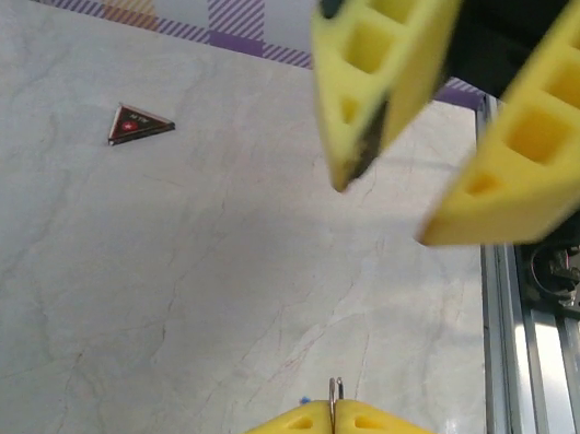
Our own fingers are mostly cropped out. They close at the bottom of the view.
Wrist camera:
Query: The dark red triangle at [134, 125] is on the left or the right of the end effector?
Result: left
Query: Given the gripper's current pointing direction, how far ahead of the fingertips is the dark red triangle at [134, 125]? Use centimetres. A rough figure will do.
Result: 39 centimetres
